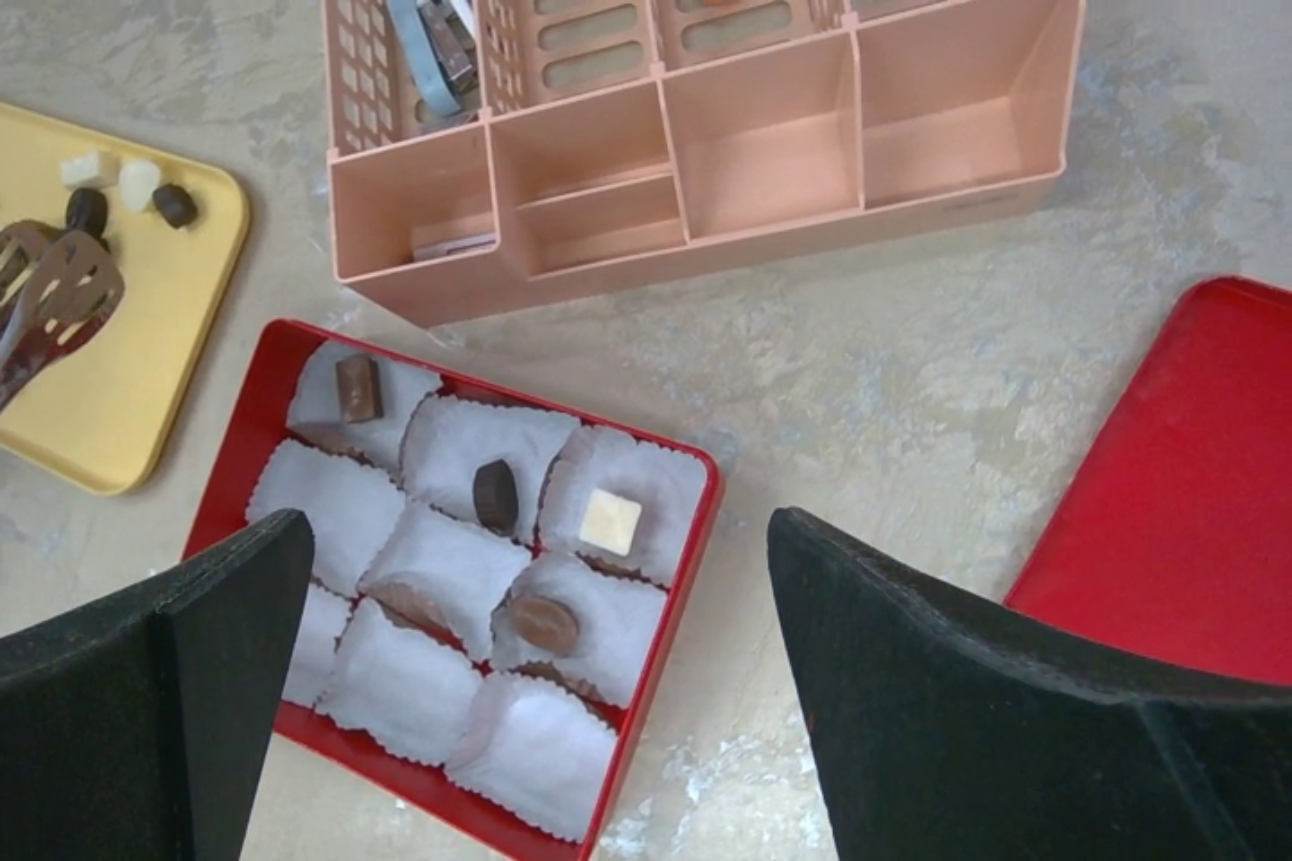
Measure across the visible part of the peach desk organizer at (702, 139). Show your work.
True size ≈ 33.2 cm
Edge pixels: (329, 163), (1063, 163)
Size in the image = 1063 - 329 = 734 px
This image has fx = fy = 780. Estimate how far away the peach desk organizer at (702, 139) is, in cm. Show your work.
Distance from the camera = focal length · true size / size in the image = 780 · 33.2 / 734 = 35.3 cm
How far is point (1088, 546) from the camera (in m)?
0.344
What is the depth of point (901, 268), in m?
0.383
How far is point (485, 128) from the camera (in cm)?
35.7
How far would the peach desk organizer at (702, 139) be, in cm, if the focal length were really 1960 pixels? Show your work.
Distance from the camera = focal length · true size / size in the image = 1960 · 33.2 / 734 = 88.7 cm
